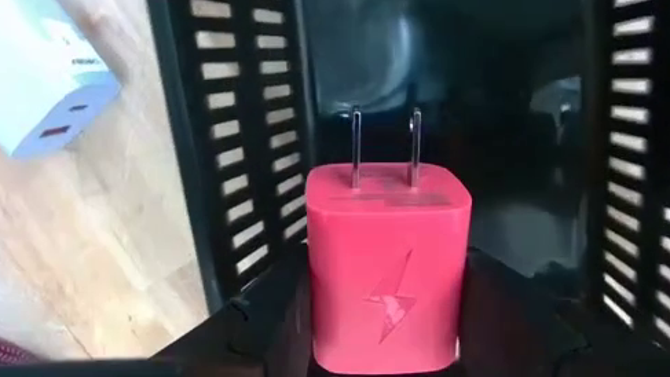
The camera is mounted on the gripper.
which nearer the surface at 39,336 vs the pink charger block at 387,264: pink charger block at 387,264
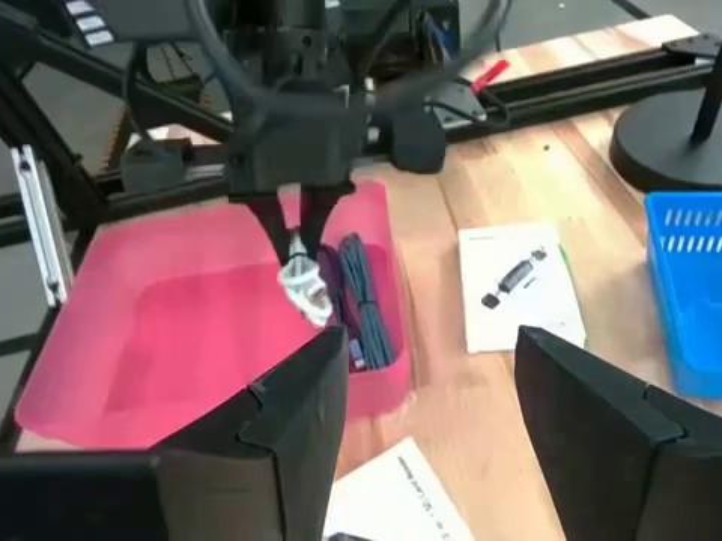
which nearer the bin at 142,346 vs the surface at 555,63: bin at 142,346
